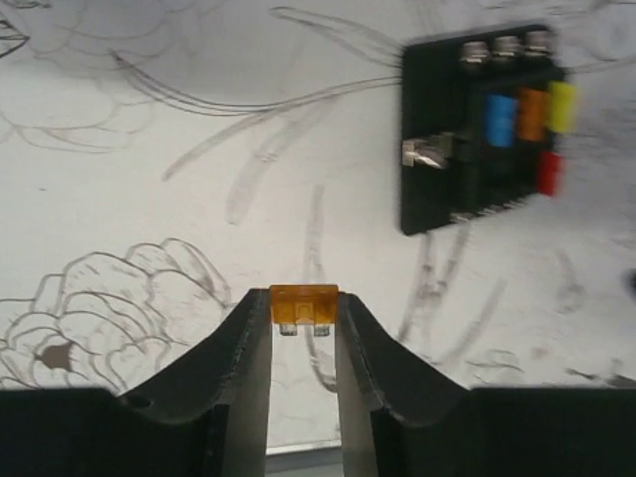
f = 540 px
the point at [550, 226] range from camera = 29 cm.
the point at [515, 18] camera distance = 22 cm.
the point at [589, 35] vs the point at [91, 176] nearer camera = The point at [91, 176].
camera-to-point at [174, 20] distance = 18 cm.
camera depth of the point at [472, 120] = 22 cm.
